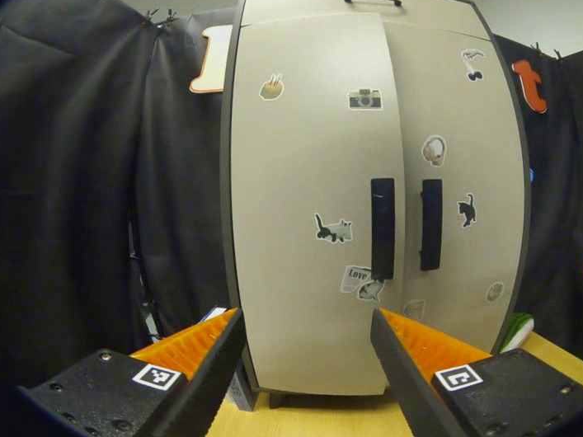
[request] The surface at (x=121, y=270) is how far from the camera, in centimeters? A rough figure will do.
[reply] approximately 64 cm
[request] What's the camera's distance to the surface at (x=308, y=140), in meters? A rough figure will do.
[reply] approximately 0.32 m
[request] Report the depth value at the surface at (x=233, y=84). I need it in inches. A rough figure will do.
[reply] approximately 14 in
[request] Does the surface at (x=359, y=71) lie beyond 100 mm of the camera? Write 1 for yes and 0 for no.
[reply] 1
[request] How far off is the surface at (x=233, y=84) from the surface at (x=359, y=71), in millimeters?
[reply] approximately 198 mm
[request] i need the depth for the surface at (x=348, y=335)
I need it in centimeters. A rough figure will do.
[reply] approximately 34 cm
